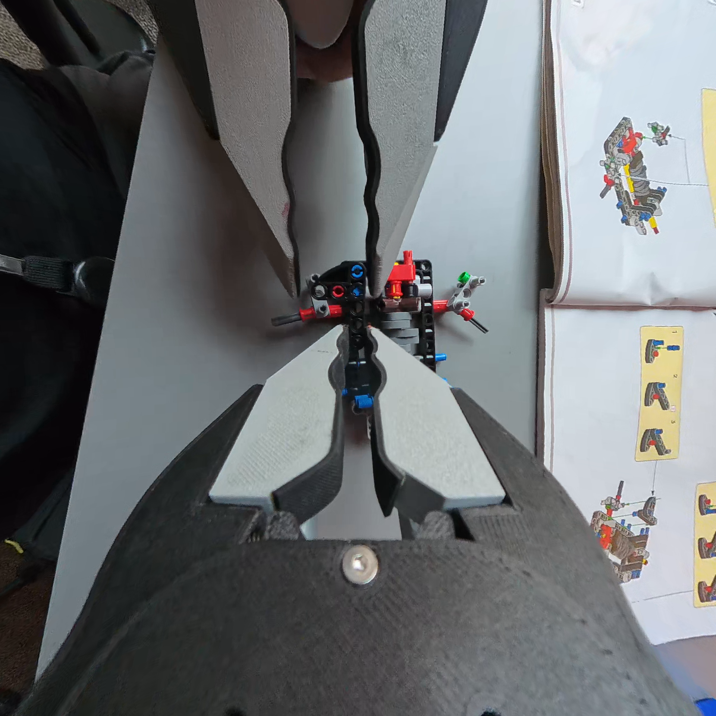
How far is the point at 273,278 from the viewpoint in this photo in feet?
0.575

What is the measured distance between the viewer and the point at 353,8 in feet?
0.353

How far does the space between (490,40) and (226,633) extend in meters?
0.303

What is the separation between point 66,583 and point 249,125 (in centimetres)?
24.0

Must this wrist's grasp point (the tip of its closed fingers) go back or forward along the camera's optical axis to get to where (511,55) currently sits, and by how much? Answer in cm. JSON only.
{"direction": "forward", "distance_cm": 4.3}

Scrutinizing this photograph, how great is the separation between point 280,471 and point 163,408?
0.134 m

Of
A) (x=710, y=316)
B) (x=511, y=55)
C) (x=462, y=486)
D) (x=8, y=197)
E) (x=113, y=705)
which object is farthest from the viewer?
(x=710, y=316)

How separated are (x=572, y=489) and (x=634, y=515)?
0.061m

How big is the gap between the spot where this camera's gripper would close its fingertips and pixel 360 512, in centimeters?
11.8

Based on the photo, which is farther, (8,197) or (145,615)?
(8,197)

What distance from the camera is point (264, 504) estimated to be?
63 millimetres

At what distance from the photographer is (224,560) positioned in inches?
1.97

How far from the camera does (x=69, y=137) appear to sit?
0.726 feet

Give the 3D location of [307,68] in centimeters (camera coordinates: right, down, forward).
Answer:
(-2.3, -13.2, 13.7)

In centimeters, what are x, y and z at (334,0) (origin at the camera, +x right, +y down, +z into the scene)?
(-0.8, -12.4, 10.4)

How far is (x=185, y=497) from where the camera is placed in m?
0.064

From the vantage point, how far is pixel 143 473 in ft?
0.547

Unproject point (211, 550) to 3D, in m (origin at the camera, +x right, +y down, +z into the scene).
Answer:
(-0.027, 0.035, 0.055)

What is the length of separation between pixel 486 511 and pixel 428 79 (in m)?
0.127

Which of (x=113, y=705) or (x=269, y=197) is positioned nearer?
(x=113, y=705)

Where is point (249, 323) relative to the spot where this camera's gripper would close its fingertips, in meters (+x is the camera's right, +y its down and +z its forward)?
(-0.062, -0.006, 0.021)

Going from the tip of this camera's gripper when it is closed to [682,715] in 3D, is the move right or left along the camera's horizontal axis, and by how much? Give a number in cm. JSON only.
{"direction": "right", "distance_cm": 4.3}

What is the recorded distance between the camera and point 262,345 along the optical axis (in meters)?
0.176

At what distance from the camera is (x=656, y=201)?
211 millimetres

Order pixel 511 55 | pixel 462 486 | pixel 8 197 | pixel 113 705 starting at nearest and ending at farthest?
pixel 113 705 < pixel 462 486 < pixel 8 197 < pixel 511 55

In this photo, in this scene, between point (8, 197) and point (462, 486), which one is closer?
point (462, 486)

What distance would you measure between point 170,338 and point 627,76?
1.127ft
